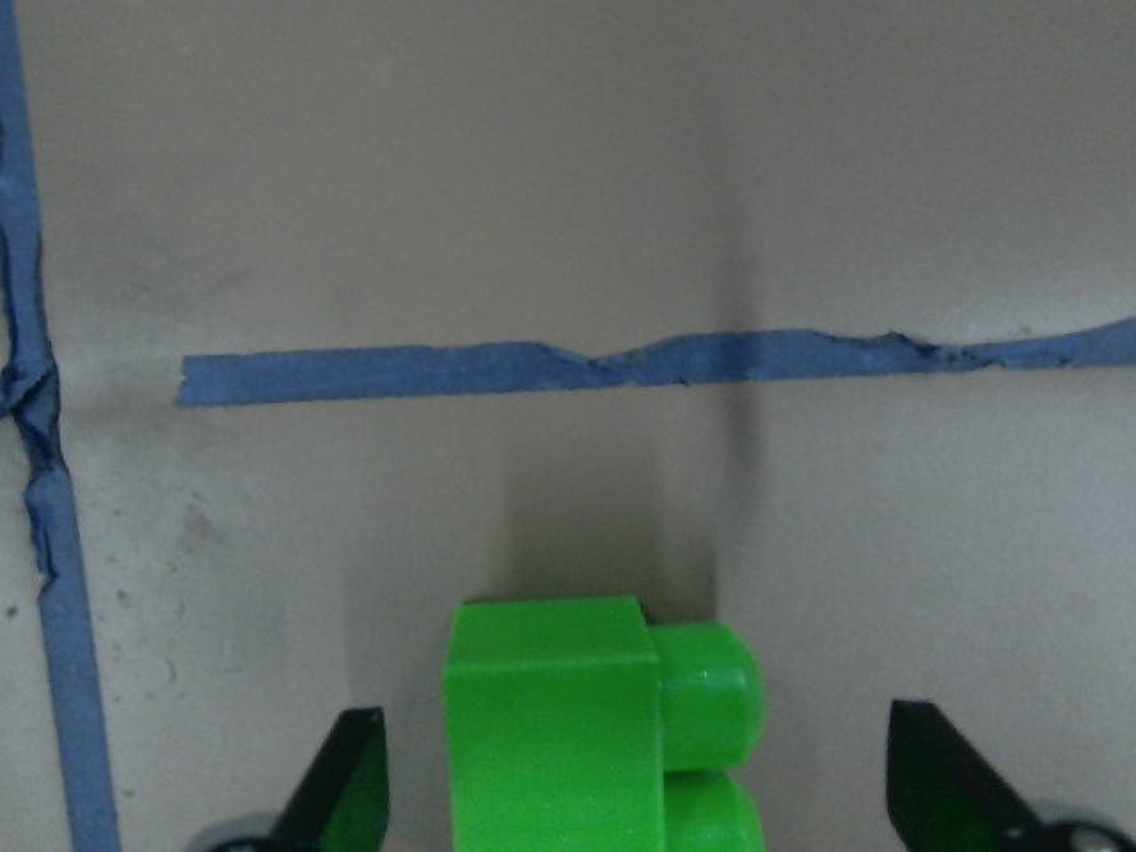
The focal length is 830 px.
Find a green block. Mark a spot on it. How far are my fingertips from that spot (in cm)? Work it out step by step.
Where the fingertips would meet: pixel (632, 723), depth ≈ 16.0 cm
Green block: pixel (593, 719), depth ≈ 14.3 cm
Forward = object depth - fingertip depth = 14.3 - 16.0 = -1.7 cm
Right of the fingertips ≈ -0.8 cm
Down from the fingertips ≈ -0.7 cm
Total distance = sqrt(forward^2 + right^2 + down^2) = sqrt((-1.7)^2 + (-0.8)^2 + (-0.7)^2) = 2.0 cm
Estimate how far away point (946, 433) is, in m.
0.172
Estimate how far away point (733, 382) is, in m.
0.169
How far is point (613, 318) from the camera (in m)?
0.166
